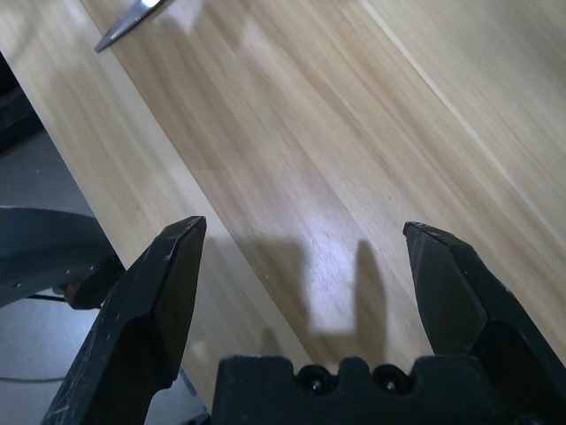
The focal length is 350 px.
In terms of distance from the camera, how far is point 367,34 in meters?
0.20

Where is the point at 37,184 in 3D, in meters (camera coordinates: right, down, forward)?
(-0.534, -0.059, 0.771)

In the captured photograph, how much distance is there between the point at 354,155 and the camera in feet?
0.59

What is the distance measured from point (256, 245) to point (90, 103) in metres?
0.12

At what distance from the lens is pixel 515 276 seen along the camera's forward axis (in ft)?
0.54

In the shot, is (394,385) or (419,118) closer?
(394,385)

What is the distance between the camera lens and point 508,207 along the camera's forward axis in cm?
17.1

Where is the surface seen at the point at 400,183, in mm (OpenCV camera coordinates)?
(62, -14, 177)

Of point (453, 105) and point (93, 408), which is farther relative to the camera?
point (453, 105)

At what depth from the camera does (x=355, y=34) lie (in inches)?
7.74

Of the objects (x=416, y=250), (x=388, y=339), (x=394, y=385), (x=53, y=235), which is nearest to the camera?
(x=394, y=385)

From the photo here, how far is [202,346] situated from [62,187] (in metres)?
0.75

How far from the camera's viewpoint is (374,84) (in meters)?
0.19

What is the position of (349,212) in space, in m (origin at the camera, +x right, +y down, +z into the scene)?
(0.036, 0.000, 0.175)

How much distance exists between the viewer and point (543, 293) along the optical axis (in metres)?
0.16

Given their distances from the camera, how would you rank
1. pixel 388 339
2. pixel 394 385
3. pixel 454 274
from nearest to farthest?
pixel 394 385 → pixel 454 274 → pixel 388 339

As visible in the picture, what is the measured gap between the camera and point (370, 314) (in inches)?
6.47

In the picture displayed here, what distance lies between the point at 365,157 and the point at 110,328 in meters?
0.14

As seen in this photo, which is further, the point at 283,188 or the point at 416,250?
the point at 283,188

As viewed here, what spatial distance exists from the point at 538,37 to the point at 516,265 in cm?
12.6

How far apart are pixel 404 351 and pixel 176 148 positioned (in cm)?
15.1

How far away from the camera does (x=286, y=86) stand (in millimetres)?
192

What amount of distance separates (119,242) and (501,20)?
0.24m
